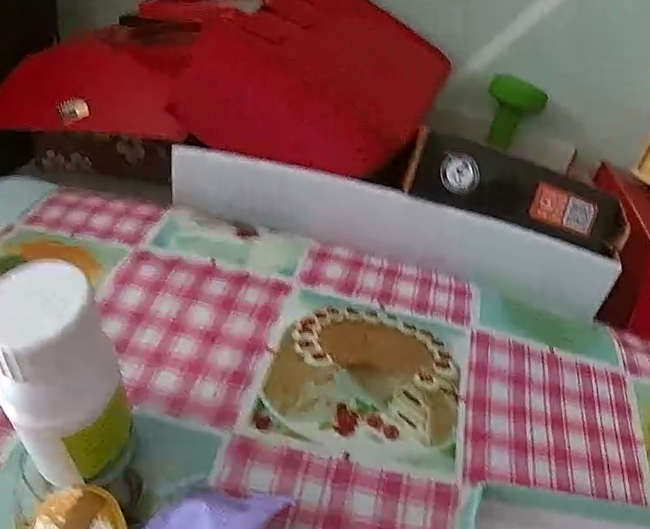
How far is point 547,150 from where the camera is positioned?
65.6 cm

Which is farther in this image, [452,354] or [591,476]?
[452,354]

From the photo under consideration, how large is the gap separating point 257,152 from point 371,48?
17.6 cm

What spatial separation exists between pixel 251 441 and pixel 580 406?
20.9 cm

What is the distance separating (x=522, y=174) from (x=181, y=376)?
299mm

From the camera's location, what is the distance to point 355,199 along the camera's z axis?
0.43 meters

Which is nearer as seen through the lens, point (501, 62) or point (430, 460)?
point (430, 460)

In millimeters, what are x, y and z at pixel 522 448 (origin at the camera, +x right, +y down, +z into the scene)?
(112, 103, 266)

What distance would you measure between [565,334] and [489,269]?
93 mm

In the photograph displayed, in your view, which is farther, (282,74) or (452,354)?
(282,74)

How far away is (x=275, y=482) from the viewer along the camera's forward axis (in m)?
0.24

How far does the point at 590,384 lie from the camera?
12.32 inches

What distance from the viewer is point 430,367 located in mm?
310

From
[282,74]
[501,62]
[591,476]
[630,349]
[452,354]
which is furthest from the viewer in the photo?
[501,62]

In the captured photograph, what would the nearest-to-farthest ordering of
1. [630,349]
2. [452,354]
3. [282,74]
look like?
1. [452,354]
2. [630,349]
3. [282,74]

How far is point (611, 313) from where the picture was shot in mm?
469

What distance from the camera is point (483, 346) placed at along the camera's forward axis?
328 mm

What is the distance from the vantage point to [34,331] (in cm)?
16.8

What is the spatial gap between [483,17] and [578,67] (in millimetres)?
138

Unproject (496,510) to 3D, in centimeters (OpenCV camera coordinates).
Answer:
(8.0, 11.6, 21.6)

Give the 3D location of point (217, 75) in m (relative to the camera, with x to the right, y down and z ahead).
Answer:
(-0.097, -0.165, 0.423)

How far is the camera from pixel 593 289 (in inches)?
16.00
